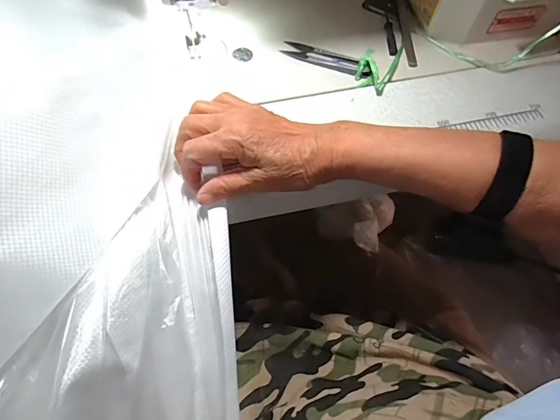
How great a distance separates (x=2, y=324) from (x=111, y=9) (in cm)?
25.6

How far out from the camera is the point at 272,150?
0.958ft

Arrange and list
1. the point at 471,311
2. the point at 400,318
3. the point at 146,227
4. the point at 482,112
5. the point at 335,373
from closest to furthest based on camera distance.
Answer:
the point at 146,227, the point at 482,112, the point at 335,373, the point at 400,318, the point at 471,311

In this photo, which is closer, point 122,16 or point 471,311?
point 122,16

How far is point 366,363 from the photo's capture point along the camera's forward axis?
0.407 meters

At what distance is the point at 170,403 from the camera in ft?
0.854

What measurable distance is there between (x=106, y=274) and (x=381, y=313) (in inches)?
13.86

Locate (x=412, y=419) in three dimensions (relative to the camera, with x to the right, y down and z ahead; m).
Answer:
(0.107, 0.169, 0.305)

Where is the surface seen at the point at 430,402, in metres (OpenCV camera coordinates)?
(0.127, 0.163, 0.320)

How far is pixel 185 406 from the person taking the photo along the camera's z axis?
0.272m

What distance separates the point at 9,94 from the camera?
231 millimetres

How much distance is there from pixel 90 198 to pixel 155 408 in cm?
14.7

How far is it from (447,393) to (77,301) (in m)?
0.307

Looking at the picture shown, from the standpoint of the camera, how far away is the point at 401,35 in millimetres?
413

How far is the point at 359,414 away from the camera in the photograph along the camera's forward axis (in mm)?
320

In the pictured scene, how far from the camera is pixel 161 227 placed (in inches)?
11.51

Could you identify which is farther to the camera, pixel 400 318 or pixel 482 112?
pixel 400 318

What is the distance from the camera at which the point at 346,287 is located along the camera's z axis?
1.849 feet

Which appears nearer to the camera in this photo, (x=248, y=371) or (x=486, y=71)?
(x=486, y=71)

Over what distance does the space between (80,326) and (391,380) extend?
10.94 inches

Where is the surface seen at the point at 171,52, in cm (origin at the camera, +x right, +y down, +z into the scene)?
(-10.1, -14.7, 35.3)

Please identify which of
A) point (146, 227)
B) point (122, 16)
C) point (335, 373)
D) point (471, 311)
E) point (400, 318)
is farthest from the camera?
point (471, 311)

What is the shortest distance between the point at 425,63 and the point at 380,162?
0.581 feet
